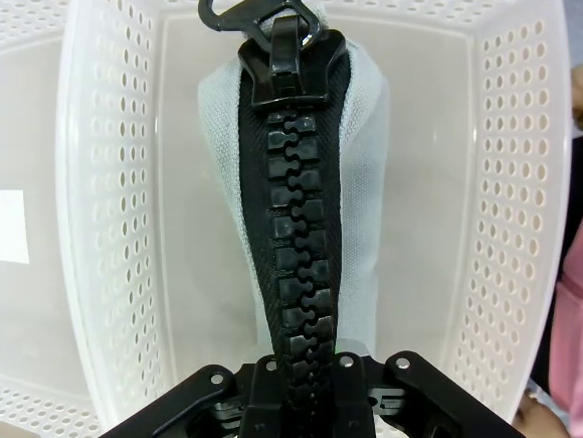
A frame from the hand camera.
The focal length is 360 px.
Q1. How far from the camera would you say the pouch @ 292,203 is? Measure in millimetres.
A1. 90 mm.

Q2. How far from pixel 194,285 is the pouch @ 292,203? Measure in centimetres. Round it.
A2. 14 cm.

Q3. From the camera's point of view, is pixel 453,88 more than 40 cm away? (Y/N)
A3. N.

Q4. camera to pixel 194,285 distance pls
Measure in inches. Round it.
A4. 8 in.

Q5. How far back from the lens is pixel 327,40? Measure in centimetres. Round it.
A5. 10 cm.

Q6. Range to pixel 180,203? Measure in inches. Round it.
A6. 8 in.

